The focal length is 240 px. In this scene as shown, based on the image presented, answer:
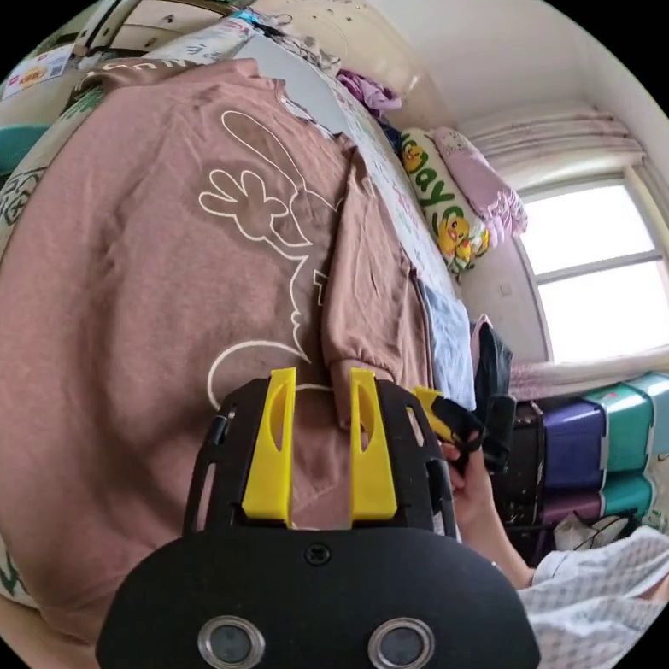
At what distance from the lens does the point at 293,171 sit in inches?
10.46

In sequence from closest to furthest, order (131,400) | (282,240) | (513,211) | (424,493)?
(424,493) → (131,400) → (282,240) → (513,211)

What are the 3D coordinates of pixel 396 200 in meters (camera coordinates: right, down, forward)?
(0.199, -0.430, 0.696)

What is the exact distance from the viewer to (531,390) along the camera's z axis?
1011 mm

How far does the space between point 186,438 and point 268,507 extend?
7.9 centimetres

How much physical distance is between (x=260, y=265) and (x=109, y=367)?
132 mm

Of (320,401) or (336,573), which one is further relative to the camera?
(320,401)

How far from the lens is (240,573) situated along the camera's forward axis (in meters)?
0.03

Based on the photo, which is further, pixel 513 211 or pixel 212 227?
pixel 513 211

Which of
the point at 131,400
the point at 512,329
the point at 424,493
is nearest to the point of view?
the point at 424,493

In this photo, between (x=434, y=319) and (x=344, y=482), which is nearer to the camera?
(x=344, y=482)

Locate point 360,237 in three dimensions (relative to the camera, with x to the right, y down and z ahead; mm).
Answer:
(40, -151, 358)

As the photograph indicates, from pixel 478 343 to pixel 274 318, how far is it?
2.505ft

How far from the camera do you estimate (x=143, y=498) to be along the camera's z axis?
0.245 feet

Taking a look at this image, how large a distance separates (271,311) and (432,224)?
4.005 feet

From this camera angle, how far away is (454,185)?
40.04 inches

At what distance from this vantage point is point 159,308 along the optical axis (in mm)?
115

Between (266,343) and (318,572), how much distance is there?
0.489 feet

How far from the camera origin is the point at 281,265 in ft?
0.67

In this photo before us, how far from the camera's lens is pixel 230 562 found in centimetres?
3.5

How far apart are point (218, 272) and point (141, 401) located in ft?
0.32

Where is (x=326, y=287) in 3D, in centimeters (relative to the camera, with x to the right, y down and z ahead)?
(-0.8, -4.9, 24.8)

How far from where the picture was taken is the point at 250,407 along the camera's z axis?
9.0cm
